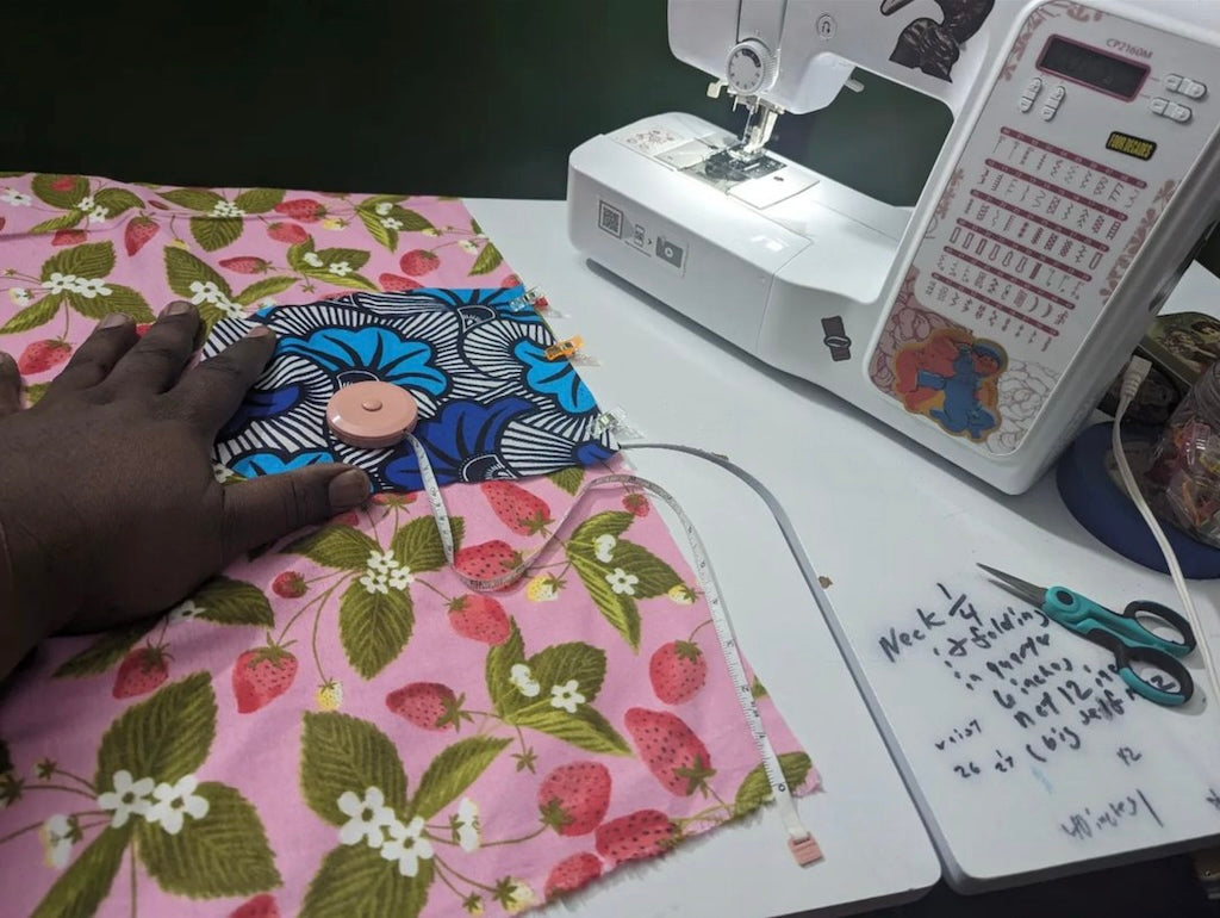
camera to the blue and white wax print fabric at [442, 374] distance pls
28.3 in
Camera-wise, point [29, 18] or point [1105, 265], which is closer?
Point [1105, 265]
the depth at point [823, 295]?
27.9 in
